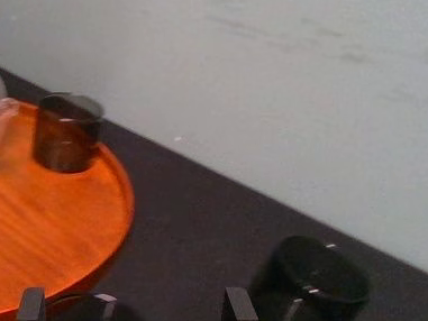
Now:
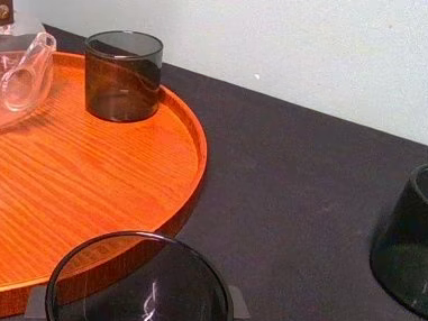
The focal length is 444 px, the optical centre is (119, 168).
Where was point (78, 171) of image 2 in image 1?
[24, 215]
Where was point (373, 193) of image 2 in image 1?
[256, 250]
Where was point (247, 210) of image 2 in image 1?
[160, 259]
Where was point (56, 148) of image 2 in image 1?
[5, 193]
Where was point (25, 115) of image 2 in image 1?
out of view
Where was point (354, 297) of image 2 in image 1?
out of view
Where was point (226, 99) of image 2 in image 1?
[150, 157]
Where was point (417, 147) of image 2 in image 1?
[294, 213]
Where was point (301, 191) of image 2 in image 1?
[203, 245]
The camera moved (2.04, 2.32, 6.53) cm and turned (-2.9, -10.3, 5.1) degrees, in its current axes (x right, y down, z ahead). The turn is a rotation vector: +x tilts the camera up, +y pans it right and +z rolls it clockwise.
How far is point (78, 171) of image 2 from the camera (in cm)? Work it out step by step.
In image 1: (24, 215)
Lens distortion: small
With the camera's turn undone = (24, 215) rotated by (2.9, 10.3, -5.1) degrees = (109, 196)
Disparity in x = 109 - 78 = 31 px
Pixels from centre = 109 - 119 = -10 px
Depth = (focal length × move right - pixels from centre × move ahead) / disparity = (444 × 2.04 - (-10) × 6.53) / 31 = (905.76 - (-65.3)) / 31 = 971.06 / 31 = 31.3 cm
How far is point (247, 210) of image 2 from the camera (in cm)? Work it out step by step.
In image 1: (160, 259)
Lens distortion: small
With the camera's turn undone = (160, 259) rotated by (2.9, 10.3, -5.1) degrees = (249, 231)
Disparity in y = 231 - 210 = 21 px
Pixels from centre = 231 - 168 = 63 px
Depth = (focal length × move down - pixels from centre × move ahead) / disparity = (444 × 2.32 - 63 × 6.53) / 21 = (1030.08 - 411.39) / 21 = 618.69 / 21 = 29.5 cm
